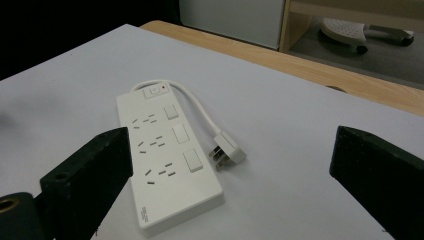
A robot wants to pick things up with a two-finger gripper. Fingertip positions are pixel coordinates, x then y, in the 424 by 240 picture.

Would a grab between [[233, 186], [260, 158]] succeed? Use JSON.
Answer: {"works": false, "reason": "slips"}

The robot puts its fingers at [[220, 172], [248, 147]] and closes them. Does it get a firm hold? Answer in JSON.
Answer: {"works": true}

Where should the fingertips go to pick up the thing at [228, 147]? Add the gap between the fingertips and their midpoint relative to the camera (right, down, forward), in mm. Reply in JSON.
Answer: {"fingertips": [[208, 172], [244, 142]], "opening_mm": 60, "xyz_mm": [19, 44, 261]}

